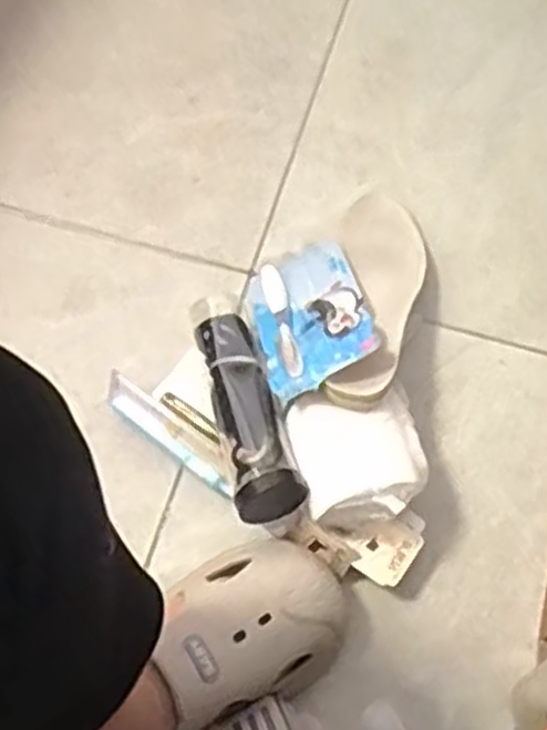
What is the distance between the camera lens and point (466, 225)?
0.742 meters

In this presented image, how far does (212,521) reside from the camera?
649 mm

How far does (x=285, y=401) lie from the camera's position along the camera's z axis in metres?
0.613

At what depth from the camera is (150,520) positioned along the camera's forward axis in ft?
2.158

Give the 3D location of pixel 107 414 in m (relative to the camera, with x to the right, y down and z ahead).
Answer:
(-0.136, 0.041, 0.692)

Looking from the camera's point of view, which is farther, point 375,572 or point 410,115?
point 410,115

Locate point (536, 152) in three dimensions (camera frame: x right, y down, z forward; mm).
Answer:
(249, -201, 766)

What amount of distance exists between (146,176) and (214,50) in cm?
15.3

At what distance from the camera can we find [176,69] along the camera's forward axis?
80.9 cm

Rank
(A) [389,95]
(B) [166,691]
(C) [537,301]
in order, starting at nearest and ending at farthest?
1. (B) [166,691]
2. (C) [537,301]
3. (A) [389,95]

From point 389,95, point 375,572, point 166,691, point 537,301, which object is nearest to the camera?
point 166,691

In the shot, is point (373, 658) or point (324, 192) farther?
point (324, 192)

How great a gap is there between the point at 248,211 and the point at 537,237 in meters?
0.263

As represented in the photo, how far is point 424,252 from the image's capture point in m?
0.701

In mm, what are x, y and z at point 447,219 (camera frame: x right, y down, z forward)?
(159, -132, 745)

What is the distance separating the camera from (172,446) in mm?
656

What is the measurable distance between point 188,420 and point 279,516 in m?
0.109

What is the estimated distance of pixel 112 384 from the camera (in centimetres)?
67.4

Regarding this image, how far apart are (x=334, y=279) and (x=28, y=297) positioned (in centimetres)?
26.9

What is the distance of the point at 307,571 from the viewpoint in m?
0.586

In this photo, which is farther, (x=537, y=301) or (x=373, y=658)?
(x=537, y=301)

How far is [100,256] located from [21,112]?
202 mm

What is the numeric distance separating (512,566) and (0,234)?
1.760 feet
